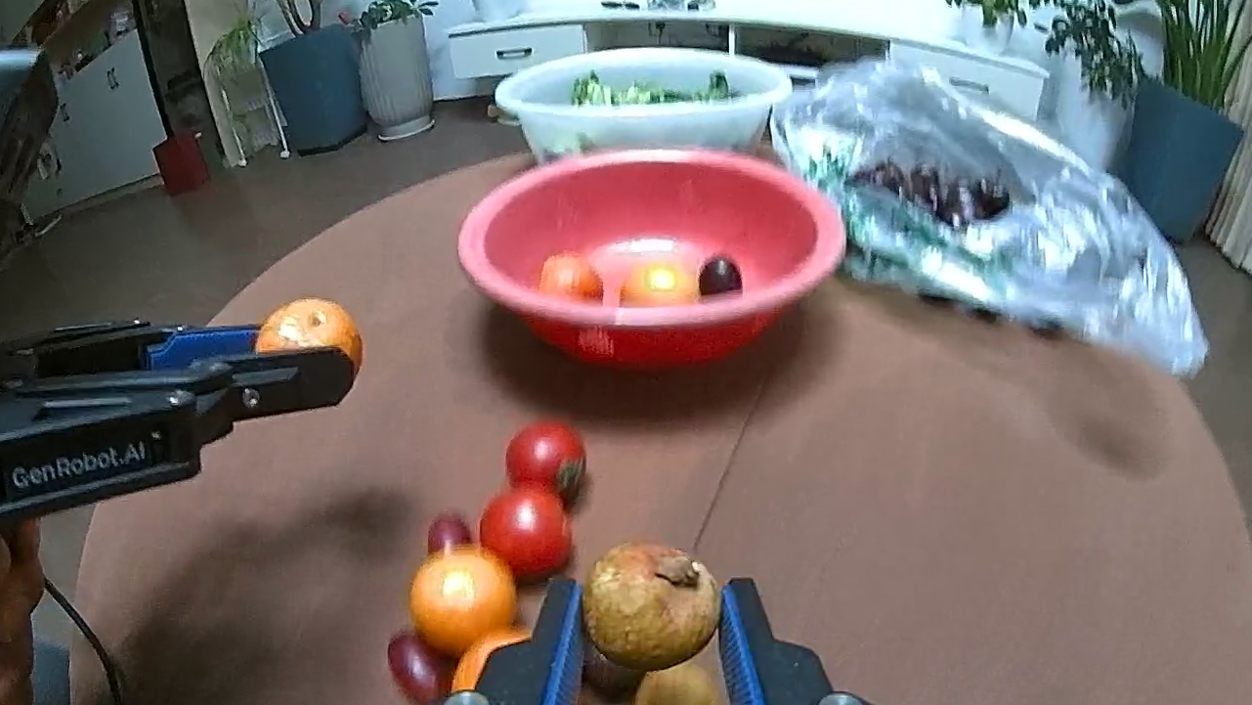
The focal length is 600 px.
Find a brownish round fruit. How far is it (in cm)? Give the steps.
Location: (649, 602)
Endpoints: (651, 545), (651, 670)
Span in pixels = 670 - 545 = 125 px
Real span ~ 2.5 cm
Depth = focal length * real span / span in pixels = 600 * 2.5 / 125 = 12.0 cm
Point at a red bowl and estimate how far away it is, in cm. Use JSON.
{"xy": [623, 209], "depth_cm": 36.2}
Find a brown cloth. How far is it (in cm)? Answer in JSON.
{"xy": [997, 527], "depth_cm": 22.3}
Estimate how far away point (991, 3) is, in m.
1.235
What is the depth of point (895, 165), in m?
0.373
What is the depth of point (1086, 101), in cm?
130.5
